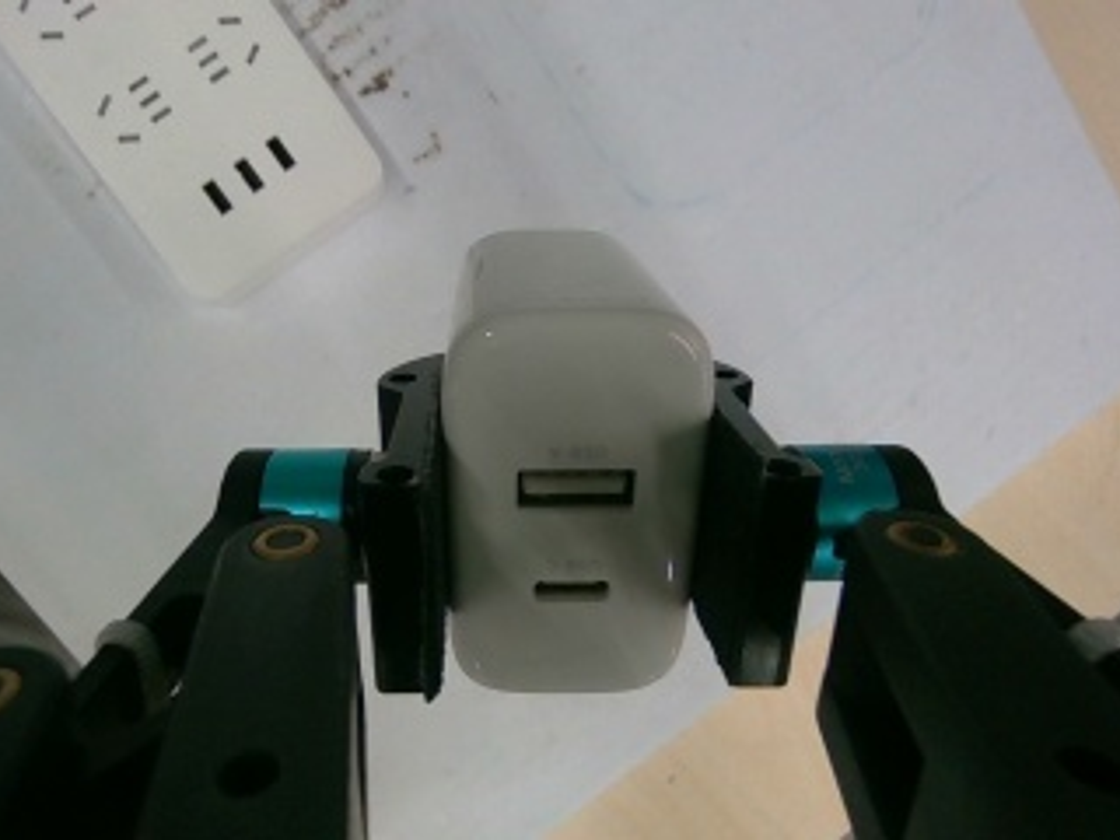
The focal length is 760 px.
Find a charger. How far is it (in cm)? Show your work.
Position in the image: (579, 376)
Opposite edges: (449, 462), (701, 462)
Size in the image = 701 - 449 = 252 px
Physical size: about 3.1 cm
Depth = focal length * physical size / size in the image = 760 * 3.1 / 252 = 9.3 cm
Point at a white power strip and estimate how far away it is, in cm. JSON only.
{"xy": [180, 85], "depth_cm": 26.9}
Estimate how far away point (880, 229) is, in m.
0.342
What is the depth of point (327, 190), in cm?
27.8
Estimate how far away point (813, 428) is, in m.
0.346
